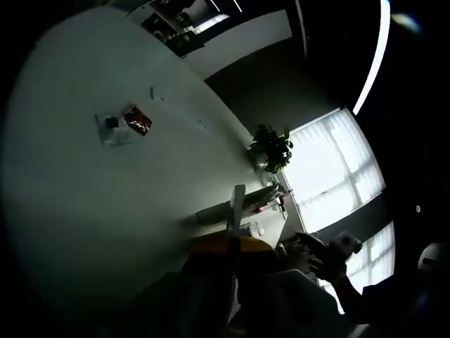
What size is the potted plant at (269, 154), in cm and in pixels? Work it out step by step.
Real span ≈ 30.2 cm
Edge pixels: (267, 170), (273, 130)
Apparent span = √((273 - 267)² + (170 - 130)²) = 40 px
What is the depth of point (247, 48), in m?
2.141
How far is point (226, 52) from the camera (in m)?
2.147
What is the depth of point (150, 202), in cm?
21.2
